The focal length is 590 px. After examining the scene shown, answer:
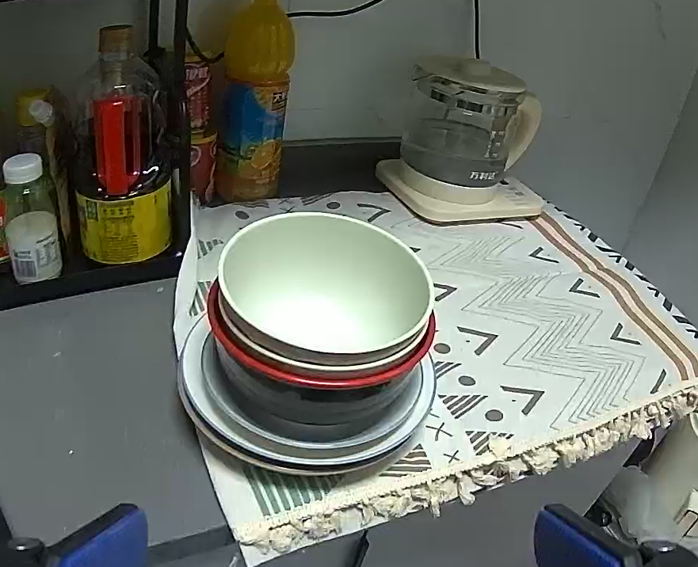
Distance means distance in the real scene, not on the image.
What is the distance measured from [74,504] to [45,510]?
0.87 inches

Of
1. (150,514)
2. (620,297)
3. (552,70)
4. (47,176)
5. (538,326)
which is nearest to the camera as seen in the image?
(150,514)

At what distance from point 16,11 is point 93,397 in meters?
0.424

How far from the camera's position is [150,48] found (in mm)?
607

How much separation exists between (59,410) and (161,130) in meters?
0.272

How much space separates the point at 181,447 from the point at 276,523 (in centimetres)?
9.8

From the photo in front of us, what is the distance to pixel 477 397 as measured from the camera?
1.669 ft

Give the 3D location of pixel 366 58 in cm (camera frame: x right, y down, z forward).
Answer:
(2.4, -31.5, 77.9)

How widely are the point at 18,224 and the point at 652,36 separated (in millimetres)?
1115

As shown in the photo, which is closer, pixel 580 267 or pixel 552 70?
pixel 580 267

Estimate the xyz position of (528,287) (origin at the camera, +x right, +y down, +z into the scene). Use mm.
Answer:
(210, 2, 674)

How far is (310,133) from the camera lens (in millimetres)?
814

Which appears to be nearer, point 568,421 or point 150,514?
point 150,514

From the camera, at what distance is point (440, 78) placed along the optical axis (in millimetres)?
687

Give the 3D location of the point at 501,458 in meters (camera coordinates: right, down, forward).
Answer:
(0.129, 0.143, 0.465)

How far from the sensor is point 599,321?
647 mm

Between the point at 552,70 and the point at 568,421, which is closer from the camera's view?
the point at 568,421

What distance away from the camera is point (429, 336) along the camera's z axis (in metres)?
0.405

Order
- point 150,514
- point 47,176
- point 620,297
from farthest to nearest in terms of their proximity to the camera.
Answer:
point 620,297 → point 47,176 → point 150,514

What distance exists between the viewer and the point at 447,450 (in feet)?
1.488

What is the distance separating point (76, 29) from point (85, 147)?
0.175 meters

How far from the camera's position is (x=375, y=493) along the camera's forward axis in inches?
16.24

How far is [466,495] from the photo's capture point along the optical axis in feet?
1.468
